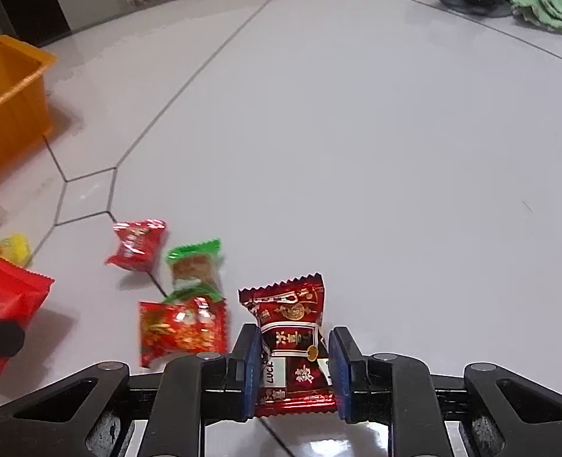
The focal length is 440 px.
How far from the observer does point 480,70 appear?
320 millimetres

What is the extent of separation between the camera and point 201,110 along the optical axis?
342 mm

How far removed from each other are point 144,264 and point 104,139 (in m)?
0.163

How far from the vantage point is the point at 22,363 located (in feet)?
0.729

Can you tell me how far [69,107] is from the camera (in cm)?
39.8

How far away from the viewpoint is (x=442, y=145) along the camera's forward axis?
0.271 metres

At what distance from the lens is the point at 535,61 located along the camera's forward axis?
12.57 inches

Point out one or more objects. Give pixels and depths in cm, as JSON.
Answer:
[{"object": "dark-red candy", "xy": [290, 337], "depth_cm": 14.0}]

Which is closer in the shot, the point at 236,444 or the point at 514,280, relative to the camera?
the point at 236,444

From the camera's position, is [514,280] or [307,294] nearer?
[307,294]

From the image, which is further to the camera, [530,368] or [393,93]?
[393,93]

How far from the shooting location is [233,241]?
0.251 meters

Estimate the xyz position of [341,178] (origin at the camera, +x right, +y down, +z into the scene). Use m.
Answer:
(0.037, -0.030, 0.268)

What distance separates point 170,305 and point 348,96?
8.05 inches

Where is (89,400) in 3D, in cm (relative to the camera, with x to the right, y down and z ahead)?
(-3.5, 3.1, 7.3)

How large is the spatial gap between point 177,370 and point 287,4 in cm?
46.2

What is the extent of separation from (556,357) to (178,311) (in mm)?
178

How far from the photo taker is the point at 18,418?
0.062 meters
